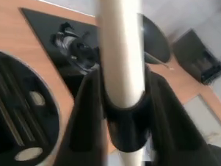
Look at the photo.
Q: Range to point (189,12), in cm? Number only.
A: 181.8
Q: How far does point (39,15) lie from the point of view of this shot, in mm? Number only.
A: 796
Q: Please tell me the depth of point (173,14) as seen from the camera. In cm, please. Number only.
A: 164.6
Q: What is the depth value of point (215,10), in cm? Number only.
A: 212.3
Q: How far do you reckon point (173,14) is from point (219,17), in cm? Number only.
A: 77.0
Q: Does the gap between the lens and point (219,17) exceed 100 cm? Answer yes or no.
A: Yes
